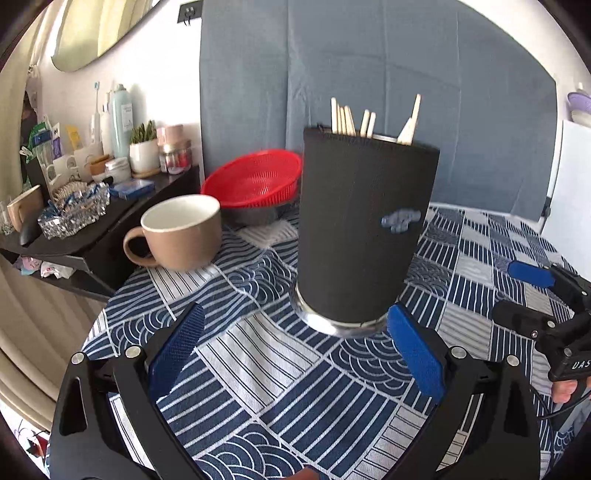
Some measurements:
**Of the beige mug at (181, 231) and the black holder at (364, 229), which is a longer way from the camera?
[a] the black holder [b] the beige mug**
[b] the beige mug

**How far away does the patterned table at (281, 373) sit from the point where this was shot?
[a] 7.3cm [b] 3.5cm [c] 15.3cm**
[c] 15.3cm

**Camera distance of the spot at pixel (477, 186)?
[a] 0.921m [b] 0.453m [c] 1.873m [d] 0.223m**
[b] 0.453m

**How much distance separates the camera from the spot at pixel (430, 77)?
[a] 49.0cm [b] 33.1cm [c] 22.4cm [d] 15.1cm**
[b] 33.1cm

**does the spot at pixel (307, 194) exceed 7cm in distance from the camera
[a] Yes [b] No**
[a] Yes

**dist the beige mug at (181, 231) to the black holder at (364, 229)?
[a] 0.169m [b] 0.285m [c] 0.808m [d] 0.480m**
[a] 0.169m

